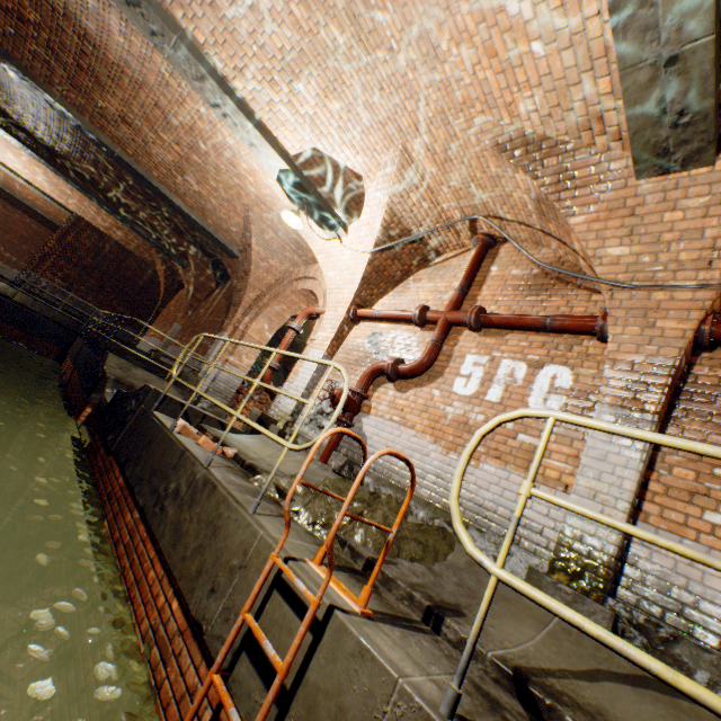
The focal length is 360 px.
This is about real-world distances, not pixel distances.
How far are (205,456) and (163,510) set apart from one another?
676mm

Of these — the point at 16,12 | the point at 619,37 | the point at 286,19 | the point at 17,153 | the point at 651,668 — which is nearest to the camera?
the point at 651,668

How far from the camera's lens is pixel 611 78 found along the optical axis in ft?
10.0

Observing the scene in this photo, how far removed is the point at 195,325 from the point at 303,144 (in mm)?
9762

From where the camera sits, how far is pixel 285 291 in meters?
10.1

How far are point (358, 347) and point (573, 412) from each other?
374cm

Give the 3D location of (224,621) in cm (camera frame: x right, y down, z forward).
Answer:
(-83, 159, 220)

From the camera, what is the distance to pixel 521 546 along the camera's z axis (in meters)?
3.47

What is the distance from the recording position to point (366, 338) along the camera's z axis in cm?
666

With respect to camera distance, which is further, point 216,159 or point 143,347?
point 143,347

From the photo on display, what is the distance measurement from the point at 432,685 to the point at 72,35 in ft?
32.7

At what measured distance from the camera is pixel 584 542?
10.0ft

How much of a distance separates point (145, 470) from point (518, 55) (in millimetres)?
5657

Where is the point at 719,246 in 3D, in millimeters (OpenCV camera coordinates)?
(3182, -1014, 3197)

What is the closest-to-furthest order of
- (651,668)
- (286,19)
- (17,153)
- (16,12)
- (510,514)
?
(651,668) < (510,514) < (286,19) < (16,12) < (17,153)

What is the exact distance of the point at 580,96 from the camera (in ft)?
10.9

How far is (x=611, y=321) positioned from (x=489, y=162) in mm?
2447

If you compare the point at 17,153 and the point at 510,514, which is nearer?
the point at 510,514

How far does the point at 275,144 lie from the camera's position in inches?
223

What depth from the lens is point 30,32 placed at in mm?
6527

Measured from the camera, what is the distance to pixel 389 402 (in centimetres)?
549

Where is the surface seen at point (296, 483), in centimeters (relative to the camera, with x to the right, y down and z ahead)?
(-37, 72, 211)

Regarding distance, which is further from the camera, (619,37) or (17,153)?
(17,153)
